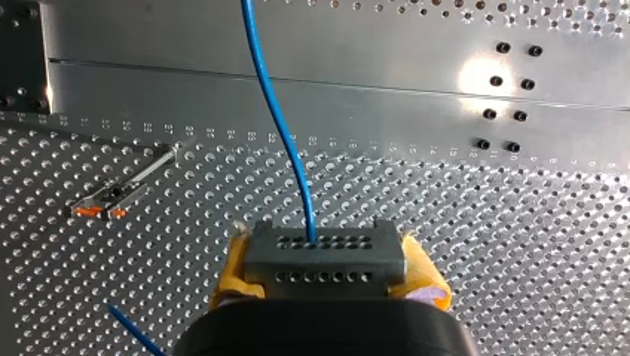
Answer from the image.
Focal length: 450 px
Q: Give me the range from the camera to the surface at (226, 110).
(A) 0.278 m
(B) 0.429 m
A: B
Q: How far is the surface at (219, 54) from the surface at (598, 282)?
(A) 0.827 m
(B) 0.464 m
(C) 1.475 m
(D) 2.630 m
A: B
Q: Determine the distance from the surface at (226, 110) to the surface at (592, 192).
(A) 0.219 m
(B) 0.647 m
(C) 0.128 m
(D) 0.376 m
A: D
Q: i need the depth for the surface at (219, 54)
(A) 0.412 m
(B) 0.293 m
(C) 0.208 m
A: A
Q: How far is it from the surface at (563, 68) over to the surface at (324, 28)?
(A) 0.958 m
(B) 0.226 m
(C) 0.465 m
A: B
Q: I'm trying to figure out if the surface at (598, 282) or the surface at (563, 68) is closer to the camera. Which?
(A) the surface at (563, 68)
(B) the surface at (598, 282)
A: A
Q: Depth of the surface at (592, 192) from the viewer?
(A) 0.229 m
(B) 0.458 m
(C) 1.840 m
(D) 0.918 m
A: B
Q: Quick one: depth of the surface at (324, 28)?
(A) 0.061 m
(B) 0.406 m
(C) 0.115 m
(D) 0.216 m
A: B
